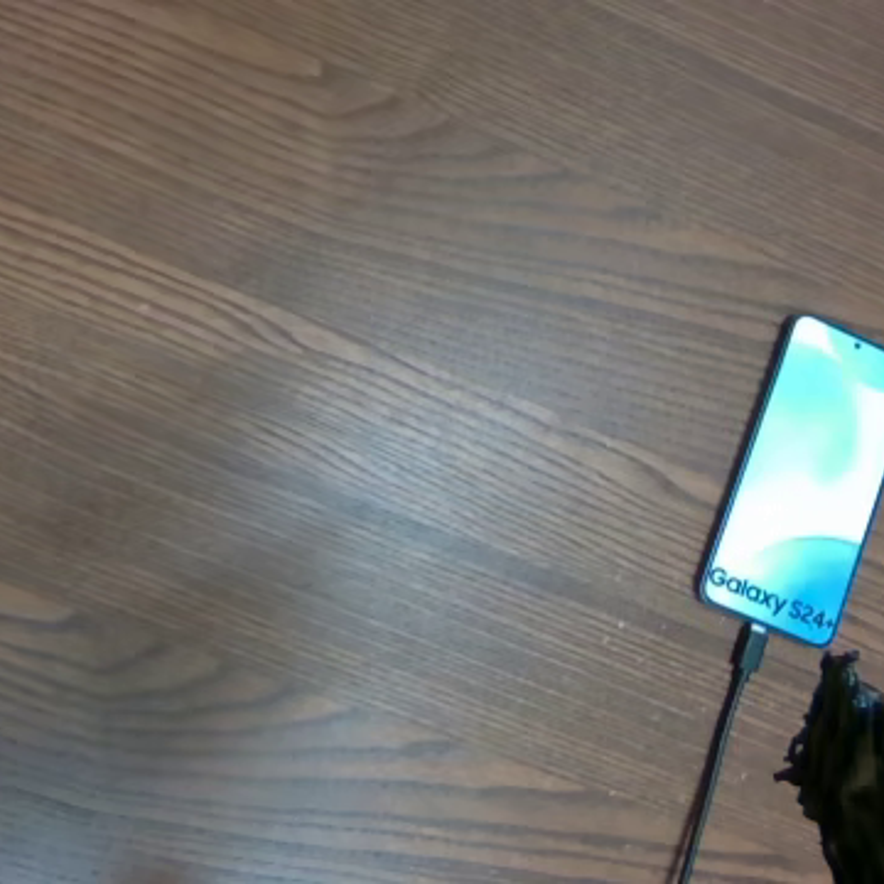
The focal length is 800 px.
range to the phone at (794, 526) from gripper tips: 36.8 cm
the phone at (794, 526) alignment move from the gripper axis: right by 21.0 cm; down by 13.9 cm
